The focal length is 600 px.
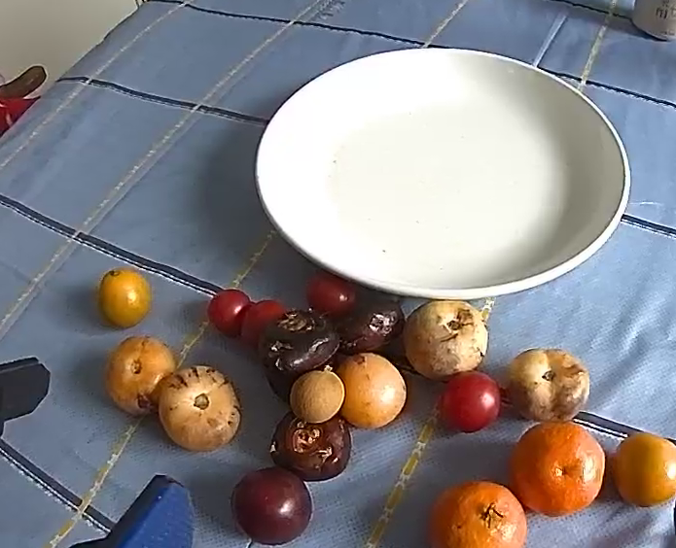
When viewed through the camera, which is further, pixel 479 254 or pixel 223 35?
pixel 223 35

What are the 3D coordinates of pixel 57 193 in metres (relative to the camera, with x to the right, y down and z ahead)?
(-0.247, -0.072, 0.482)

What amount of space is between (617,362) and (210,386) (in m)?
0.232

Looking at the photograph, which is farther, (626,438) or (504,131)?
(504,131)

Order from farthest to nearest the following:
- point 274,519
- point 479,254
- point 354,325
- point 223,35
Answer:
point 223,35 → point 479,254 → point 354,325 → point 274,519

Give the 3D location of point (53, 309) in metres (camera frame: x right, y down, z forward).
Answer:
(-0.209, 0.023, 0.404)

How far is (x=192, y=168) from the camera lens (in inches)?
18.72

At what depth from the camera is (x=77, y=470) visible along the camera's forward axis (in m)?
0.324

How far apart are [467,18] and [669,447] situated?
487 mm

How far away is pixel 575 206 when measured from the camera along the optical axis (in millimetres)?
384

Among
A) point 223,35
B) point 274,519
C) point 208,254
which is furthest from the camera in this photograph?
point 223,35

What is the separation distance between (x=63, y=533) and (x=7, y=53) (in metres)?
1.366

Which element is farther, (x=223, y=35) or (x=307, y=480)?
(x=223, y=35)

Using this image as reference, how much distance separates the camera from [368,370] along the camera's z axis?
30.8 cm

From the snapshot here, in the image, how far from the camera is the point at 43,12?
4.313 feet

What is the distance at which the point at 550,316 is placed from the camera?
13.69 inches

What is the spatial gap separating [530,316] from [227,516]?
21.2cm

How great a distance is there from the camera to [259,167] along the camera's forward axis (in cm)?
40.2

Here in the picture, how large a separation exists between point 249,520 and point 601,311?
24.0 centimetres

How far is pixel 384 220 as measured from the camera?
400 millimetres

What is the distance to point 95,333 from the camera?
385 mm

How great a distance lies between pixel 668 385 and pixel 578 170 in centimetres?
17.4

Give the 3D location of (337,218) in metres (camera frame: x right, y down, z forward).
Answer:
(-0.001, -0.038, 0.405)
